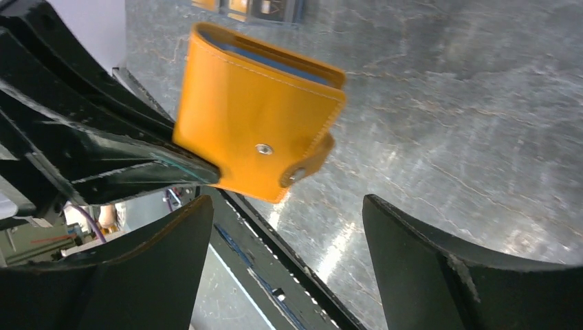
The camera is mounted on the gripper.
the card holder at column 254, row 117 approach depth from the fingertips - 3.2 cm
lateral move to align with the card holder at column 254, row 117 - left 1.7 cm
